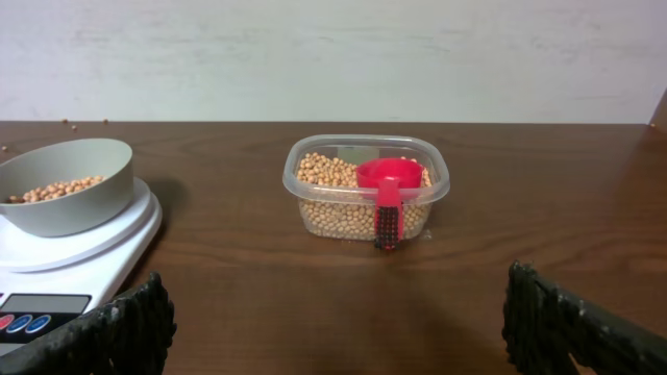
Measured against the claw, the scale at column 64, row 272 lies left.
The lateral correction needed for the bowl at column 66, row 215 is to the left.
Relative to the gripper, the scoop at column 390, row 175 is on the right.
